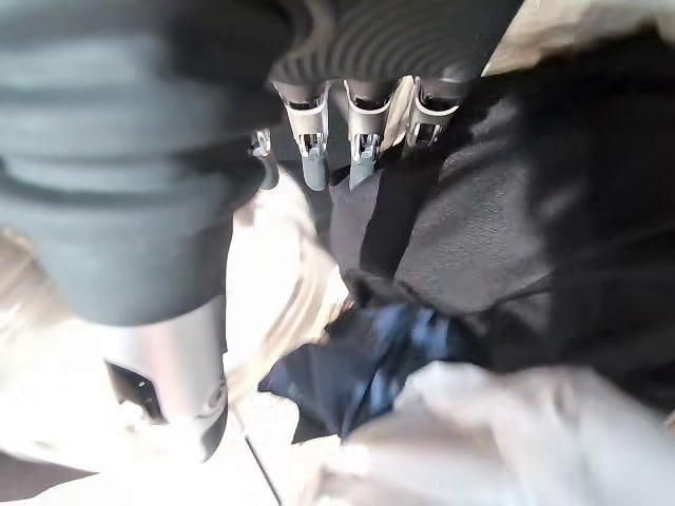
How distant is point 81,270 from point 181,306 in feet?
0.063

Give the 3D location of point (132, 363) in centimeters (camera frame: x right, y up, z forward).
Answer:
(-4.3, -2.2, 7.7)

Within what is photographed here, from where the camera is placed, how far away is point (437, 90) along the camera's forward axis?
9.5 centimetres

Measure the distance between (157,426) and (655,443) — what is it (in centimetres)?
16.1

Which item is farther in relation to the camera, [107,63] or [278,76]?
[278,76]

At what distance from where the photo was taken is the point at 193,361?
0.270 feet

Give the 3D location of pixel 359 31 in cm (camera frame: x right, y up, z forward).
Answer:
(0.7, 4.5, 6.3)

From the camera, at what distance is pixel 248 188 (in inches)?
2.53

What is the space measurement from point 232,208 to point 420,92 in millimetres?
77

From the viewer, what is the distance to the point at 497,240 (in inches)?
5.90

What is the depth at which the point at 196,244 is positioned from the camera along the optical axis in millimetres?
64

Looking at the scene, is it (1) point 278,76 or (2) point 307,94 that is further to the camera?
(2) point 307,94

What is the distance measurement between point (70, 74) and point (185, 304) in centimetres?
4.4

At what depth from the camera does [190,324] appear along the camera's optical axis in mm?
76

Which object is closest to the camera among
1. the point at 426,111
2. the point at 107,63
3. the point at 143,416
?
the point at 107,63

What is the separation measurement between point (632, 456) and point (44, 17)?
0.181 m

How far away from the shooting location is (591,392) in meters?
0.126

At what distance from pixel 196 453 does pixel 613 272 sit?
0.555 ft

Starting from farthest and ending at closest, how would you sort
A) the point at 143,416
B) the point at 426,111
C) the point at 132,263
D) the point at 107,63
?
the point at 426,111 → the point at 143,416 → the point at 132,263 → the point at 107,63

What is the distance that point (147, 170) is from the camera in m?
0.051

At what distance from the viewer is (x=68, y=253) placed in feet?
0.190

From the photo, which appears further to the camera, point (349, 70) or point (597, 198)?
point (597, 198)

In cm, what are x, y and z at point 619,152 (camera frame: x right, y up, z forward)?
(12.2, 4.8, 13.5)
